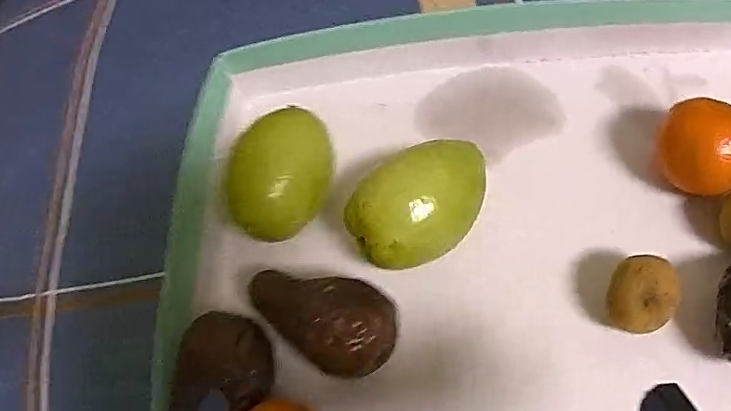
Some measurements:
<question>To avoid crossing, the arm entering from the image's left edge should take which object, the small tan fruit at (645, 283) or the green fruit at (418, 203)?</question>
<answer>the green fruit</answer>
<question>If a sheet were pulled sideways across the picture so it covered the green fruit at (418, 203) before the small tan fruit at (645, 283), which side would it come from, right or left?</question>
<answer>left</answer>
